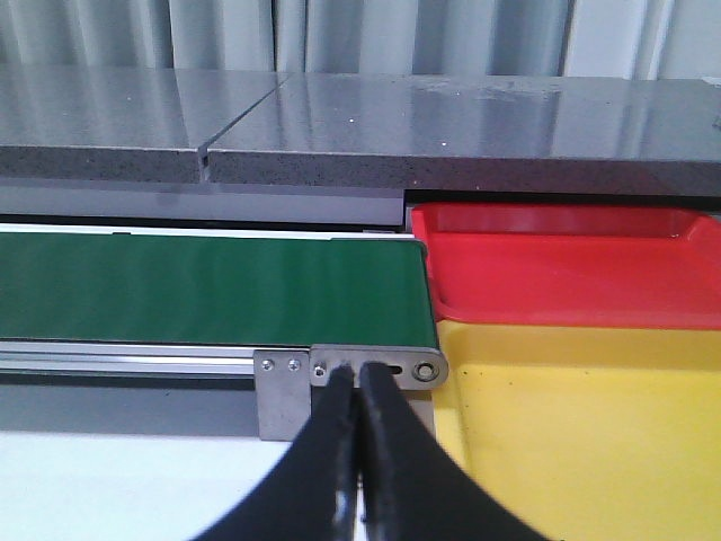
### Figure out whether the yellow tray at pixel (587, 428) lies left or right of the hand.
right

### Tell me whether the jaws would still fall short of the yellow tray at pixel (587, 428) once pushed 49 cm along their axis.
nope

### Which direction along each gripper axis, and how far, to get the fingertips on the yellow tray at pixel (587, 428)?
right: 14.4 cm / down: 15.9 cm / forward: 20.1 cm

